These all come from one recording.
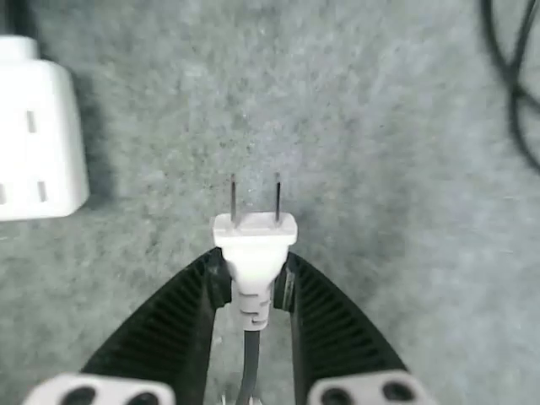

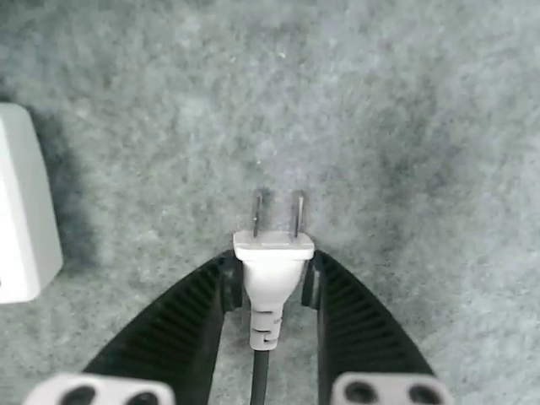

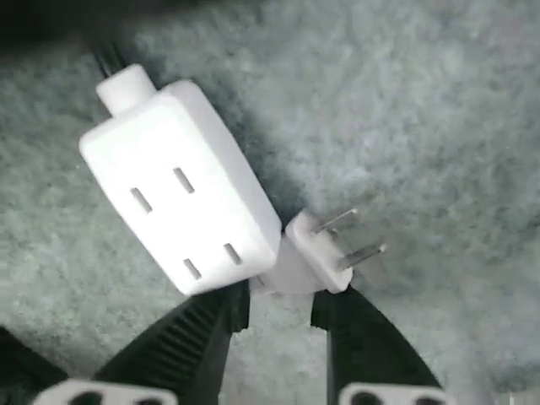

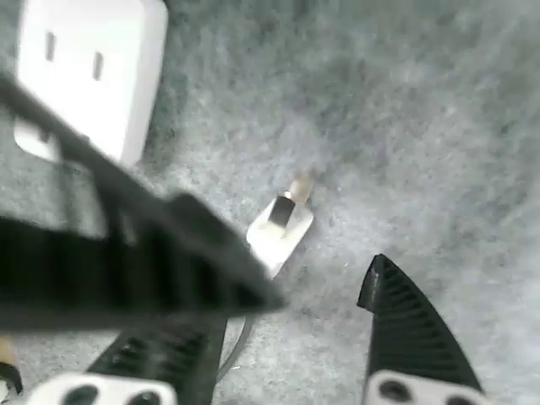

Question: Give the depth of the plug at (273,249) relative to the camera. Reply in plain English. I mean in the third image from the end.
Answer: Its depth is about 11.9 cm.

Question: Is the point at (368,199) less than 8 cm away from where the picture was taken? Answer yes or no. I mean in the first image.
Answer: No

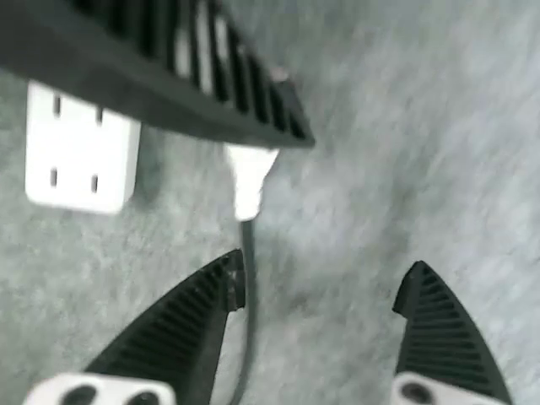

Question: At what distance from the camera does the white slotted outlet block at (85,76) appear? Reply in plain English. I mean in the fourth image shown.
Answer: About 10.2 cm from the camera.

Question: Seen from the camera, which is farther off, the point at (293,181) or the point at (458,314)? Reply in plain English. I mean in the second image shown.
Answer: The point at (458,314) is further.

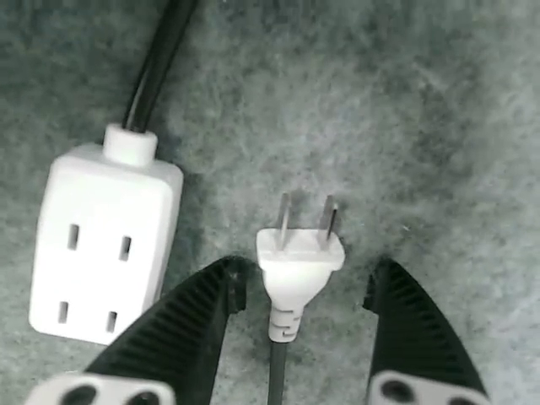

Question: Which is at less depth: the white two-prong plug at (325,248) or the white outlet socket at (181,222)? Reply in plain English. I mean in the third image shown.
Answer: I'd say the white outlet socket.

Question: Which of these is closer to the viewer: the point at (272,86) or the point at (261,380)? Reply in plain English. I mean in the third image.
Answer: The point at (272,86) is in front.

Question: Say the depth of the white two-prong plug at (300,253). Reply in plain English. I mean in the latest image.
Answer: About 12.1 cm from the camera.

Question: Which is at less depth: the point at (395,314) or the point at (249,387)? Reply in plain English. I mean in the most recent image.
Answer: The point at (395,314) is nearer.

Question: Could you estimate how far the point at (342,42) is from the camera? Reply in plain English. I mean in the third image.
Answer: Roughly 9.0 cm.

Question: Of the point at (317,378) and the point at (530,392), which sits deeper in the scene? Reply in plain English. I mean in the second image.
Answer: The point at (530,392).

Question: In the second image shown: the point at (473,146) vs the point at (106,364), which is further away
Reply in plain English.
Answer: The point at (473,146), by depth.

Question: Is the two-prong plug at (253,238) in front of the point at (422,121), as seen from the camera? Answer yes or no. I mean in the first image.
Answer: Yes

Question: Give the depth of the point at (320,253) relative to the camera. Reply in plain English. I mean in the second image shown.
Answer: Depth: 13.1 cm.

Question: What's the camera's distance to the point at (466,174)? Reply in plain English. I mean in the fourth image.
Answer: About 12.6 cm.

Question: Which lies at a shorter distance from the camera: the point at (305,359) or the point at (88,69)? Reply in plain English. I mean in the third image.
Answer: It looks like the point at (88,69) is nearer.

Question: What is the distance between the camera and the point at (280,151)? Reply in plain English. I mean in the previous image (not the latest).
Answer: Roughly 15.6 cm.

